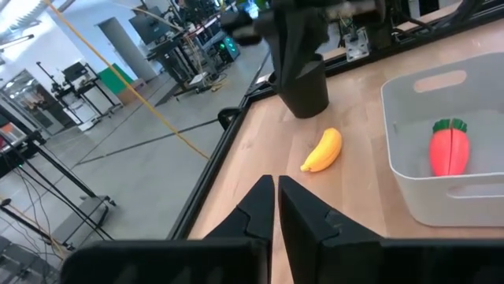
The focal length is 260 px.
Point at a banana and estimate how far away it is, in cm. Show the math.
Pixel: (323, 150)
Edges: (315, 147), (334, 160)
Apparent span = sqrt((334 - 315)^2 + (160 - 147)^2) = 23 px
Real span ≈ 3.6 cm
Depth = focal length * real span / apparent span = 260 * 3.6 / 23 = 40.7 cm
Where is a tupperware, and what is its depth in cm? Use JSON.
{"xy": [409, 169], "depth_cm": 32.1}
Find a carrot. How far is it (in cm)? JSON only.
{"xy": [449, 147], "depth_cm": 27.9}
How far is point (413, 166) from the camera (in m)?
0.323
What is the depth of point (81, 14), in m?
4.993
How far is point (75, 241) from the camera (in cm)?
237.3
